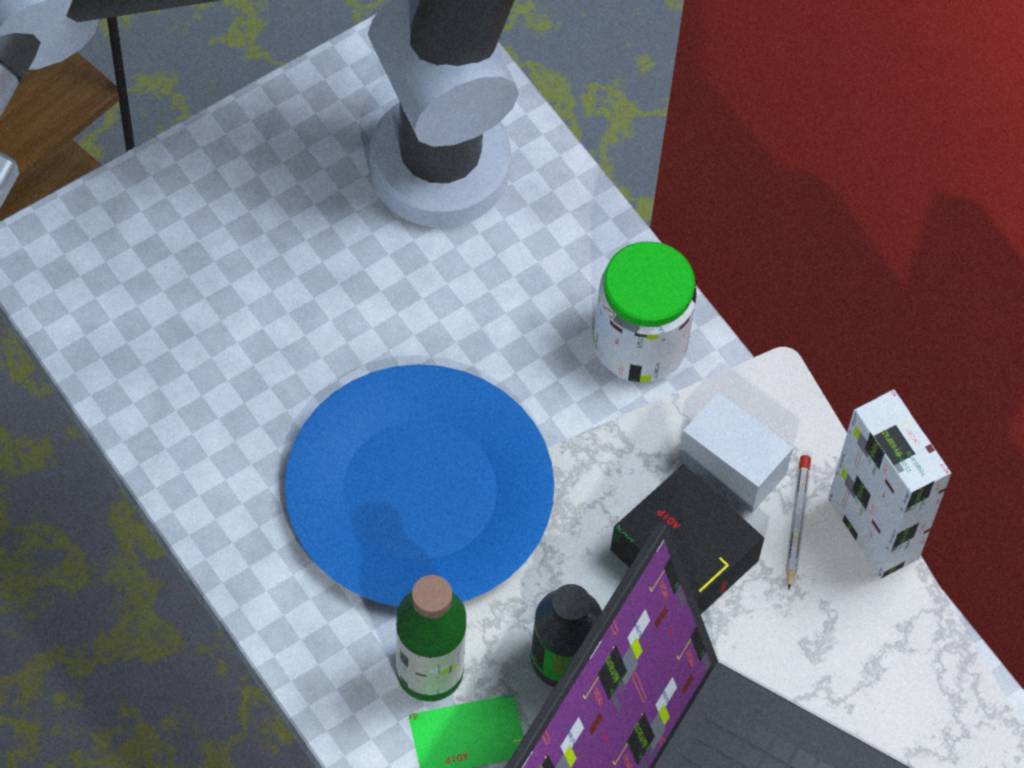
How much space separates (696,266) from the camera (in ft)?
11.477

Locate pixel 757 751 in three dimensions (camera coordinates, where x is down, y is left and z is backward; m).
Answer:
(0.290, -0.193, -2.449)

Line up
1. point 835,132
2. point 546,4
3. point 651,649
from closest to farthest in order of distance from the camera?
point 651,649
point 835,132
point 546,4

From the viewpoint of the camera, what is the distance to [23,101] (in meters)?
3.502

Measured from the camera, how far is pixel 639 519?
2.498 meters

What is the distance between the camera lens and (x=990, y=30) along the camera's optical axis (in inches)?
103.76

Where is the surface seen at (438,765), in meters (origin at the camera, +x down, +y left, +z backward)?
(0.300, 0.058, -2.447)

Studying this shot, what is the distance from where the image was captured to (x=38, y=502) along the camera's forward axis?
11.649 feet

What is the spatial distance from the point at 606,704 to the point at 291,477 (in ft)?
1.200

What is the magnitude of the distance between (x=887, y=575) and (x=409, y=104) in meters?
0.546

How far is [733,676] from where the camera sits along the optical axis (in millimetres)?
2478

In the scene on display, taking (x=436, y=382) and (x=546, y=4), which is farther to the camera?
(x=546, y=4)

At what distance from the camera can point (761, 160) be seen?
3.190m

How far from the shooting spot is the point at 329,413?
257.0 cm

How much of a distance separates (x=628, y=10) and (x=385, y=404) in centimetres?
141.4

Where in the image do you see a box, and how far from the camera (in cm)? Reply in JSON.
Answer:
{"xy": [888, 483], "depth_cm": 242.1}

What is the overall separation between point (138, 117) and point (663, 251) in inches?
54.89

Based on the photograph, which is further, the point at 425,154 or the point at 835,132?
the point at 835,132
